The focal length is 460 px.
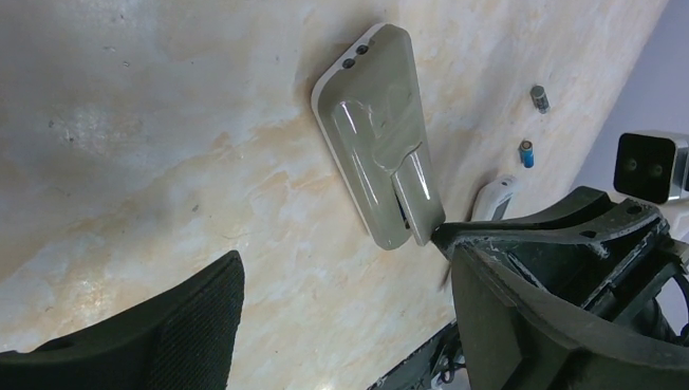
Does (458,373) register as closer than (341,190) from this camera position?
No

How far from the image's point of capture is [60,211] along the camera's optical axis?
0.125 metres

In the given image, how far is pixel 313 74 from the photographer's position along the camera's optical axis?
6.82 inches

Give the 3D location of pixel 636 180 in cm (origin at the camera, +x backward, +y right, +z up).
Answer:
(-28.6, 18.7, 0.9)

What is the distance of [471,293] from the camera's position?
130 millimetres

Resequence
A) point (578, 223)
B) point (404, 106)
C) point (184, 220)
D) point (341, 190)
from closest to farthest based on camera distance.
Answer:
point (184, 220) → point (404, 106) → point (341, 190) → point (578, 223)

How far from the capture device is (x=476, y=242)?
0.759 feet

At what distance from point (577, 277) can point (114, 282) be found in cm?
22.6

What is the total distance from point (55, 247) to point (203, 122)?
0.056 metres

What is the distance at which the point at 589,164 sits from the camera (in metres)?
0.753

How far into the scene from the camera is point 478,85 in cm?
28.6

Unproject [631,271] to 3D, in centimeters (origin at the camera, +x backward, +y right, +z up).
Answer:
(-23.9, 15.4, -4.1)

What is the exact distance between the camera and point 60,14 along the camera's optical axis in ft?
0.340

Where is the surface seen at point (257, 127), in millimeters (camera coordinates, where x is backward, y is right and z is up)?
(-165, -31, 24)

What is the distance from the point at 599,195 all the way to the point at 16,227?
0.286m

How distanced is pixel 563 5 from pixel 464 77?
0.426 ft

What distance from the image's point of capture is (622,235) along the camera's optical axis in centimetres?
23.5

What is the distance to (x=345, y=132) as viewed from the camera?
177 millimetres

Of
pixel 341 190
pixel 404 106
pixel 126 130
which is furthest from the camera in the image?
pixel 341 190

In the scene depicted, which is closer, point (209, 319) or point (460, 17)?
point (209, 319)

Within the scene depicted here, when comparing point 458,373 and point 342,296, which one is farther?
point 458,373

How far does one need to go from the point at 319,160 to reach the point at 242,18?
0.249ft

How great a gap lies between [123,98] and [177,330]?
0.069 meters
